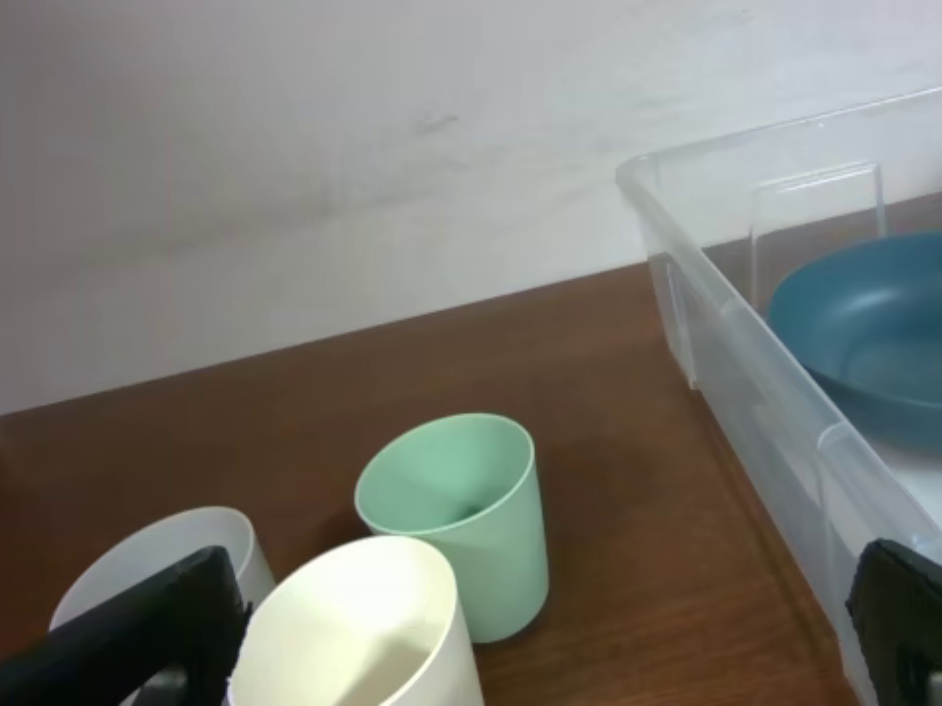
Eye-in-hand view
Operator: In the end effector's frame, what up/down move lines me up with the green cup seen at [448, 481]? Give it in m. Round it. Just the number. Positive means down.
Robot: 0.13
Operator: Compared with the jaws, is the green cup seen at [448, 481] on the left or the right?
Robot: left
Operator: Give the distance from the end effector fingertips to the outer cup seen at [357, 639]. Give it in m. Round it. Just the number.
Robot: 0.19
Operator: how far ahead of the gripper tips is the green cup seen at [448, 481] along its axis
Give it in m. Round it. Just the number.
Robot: 0.19
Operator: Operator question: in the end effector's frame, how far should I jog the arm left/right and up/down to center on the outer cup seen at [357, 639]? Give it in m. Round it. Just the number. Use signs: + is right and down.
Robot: [-0.08, 0.14]
